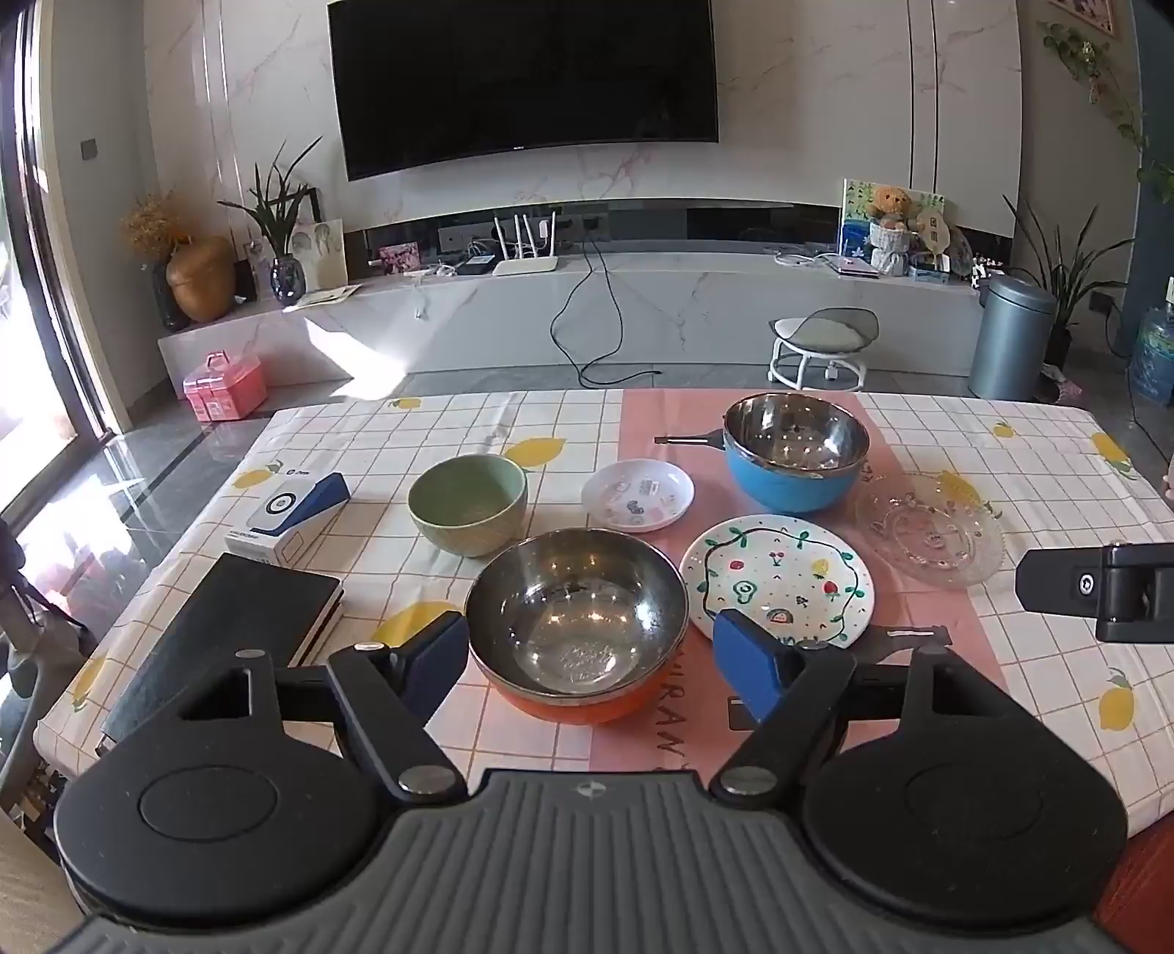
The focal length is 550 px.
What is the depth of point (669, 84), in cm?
128.1
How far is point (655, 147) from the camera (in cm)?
149.1
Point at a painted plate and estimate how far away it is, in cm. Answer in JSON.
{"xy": [629, 494], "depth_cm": 49.1}
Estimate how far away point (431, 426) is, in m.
0.63
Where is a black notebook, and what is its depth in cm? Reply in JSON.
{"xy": [246, 604], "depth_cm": 37.0}
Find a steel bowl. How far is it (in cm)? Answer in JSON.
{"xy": [577, 617], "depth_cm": 33.9}
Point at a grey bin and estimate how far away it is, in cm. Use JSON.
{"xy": [1017, 310], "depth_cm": 119.5}
